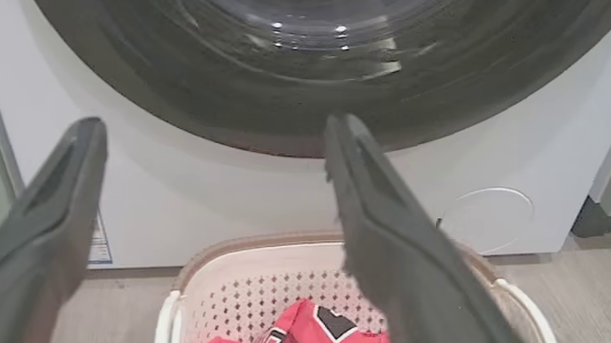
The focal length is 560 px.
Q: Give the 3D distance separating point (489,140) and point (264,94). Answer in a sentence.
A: Measured point to point, point (489,140) and point (264,94) are 24.5 centimeters apart.
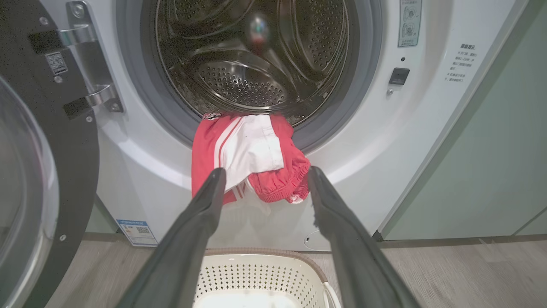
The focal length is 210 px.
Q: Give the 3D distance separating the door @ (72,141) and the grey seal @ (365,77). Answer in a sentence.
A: Measured point to point, the door @ (72,141) and the grey seal @ (365,77) are 38.6 centimeters apart.
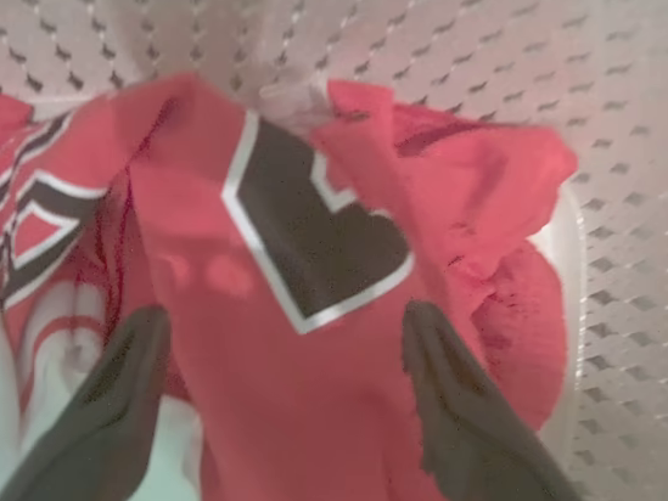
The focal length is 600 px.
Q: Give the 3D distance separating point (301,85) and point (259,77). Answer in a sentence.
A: Measured point to point, point (301,85) and point (259,77) are 1.3 centimeters apart.
